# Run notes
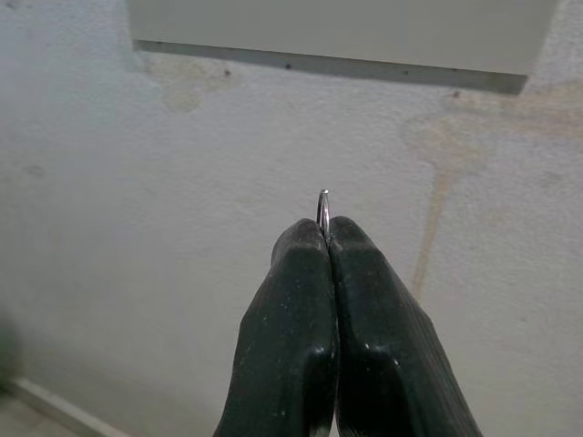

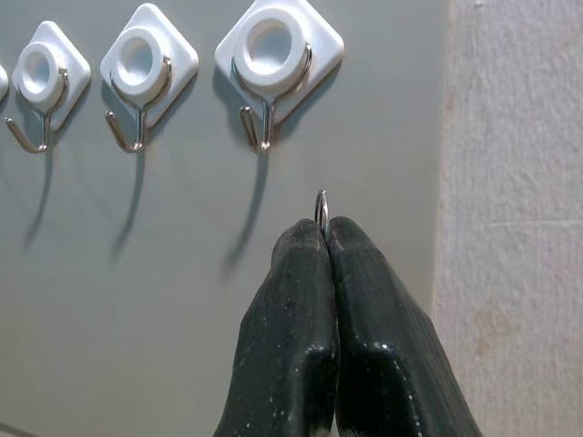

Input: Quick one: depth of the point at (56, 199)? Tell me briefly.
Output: Close to 188 mm.
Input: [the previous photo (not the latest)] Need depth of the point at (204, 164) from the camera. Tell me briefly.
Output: Estimated at 344 mm.
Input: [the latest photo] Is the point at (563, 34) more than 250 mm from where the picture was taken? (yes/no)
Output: No.
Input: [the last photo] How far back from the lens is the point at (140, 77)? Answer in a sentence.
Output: The depth is 162 mm.
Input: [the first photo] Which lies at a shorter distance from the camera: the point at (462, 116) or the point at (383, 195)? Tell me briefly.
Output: Should be the point at (462, 116).
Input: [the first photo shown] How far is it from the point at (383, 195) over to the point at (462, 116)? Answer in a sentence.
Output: That's roughly 78 mm.
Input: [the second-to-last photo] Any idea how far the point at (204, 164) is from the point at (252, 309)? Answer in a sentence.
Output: My estimate is 294 mm.
